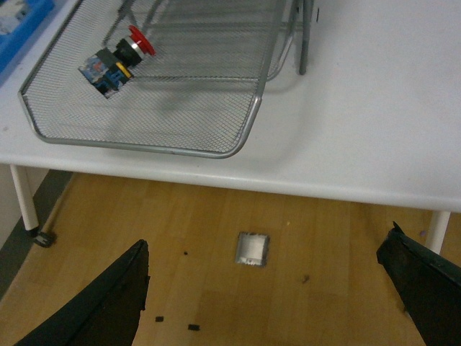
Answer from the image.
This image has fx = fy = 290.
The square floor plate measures 113 mm across.
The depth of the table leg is 1170 mm.
